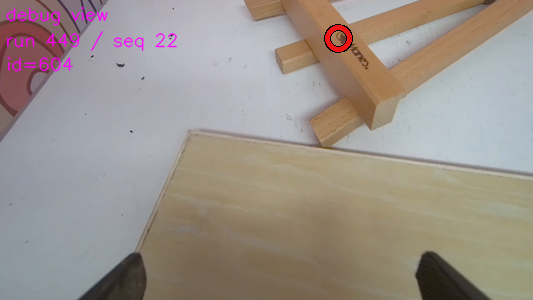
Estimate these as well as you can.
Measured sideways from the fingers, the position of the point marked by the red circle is 4.0 cm right.
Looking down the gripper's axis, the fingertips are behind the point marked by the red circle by 13.1 cm.
